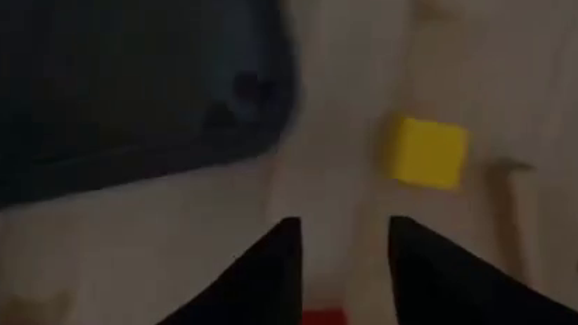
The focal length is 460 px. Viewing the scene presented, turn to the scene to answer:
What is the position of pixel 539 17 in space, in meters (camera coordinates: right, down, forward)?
(0.130, -0.075, 0.229)

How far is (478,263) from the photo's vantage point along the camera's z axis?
77 mm

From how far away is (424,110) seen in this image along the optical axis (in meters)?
0.238

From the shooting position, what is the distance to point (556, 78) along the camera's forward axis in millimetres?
234

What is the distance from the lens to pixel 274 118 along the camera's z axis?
239 mm

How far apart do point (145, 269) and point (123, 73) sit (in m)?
0.106

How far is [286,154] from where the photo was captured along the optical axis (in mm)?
242

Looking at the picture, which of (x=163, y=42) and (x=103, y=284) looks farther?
(x=103, y=284)

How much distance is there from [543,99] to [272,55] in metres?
0.146

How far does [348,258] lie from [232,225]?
0.216 ft

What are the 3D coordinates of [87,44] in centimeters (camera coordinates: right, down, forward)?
(-10.2, -6.0, 23.2)

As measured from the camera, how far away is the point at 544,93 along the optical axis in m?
0.235

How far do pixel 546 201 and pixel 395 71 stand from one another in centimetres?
11.2

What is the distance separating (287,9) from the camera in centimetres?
23.0

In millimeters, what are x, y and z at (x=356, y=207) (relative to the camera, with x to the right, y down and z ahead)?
(37, 24, 247)

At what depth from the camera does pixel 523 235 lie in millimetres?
248

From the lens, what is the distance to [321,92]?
237 mm

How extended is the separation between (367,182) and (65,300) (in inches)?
7.07

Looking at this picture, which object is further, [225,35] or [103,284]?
[103,284]

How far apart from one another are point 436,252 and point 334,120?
0.163 m
